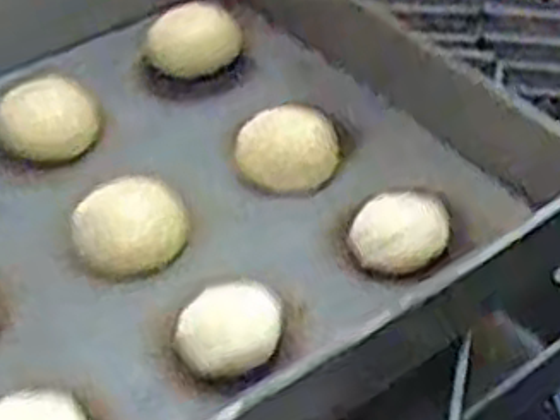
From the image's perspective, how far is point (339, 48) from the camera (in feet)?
2.623

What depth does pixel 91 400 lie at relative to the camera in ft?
1.860

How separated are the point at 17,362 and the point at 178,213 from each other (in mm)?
133

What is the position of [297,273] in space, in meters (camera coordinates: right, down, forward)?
(0.011, 0.040, 0.680)

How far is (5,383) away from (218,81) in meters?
0.298

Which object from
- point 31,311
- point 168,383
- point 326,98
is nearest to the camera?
point 168,383

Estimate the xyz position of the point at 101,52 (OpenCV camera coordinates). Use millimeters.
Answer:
(-125, -111, 789)

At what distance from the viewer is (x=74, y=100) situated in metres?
0.759

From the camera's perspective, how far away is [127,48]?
0.792 m

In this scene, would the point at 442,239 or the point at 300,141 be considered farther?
the point at 300,141

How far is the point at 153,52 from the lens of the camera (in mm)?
790

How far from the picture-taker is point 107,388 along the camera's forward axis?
1.915 ft

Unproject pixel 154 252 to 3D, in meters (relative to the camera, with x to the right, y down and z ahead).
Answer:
(-0.074, 0.026, 0.662)

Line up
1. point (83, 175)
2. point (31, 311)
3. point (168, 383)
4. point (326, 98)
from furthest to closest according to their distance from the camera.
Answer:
point (326, 98), point (83, 175), point (31, 311), point (168, 383)

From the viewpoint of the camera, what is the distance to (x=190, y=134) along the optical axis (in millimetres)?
762

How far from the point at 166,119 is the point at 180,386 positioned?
25.7 cm

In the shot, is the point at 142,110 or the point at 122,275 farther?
the point at 142,110

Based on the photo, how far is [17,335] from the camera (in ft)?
2.008

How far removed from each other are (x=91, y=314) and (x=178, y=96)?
21.1 centimetres

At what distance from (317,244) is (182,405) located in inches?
6.44

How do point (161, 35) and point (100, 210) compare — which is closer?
point (100, 210)

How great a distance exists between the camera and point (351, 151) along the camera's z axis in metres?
0.700

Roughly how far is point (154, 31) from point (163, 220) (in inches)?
7.23
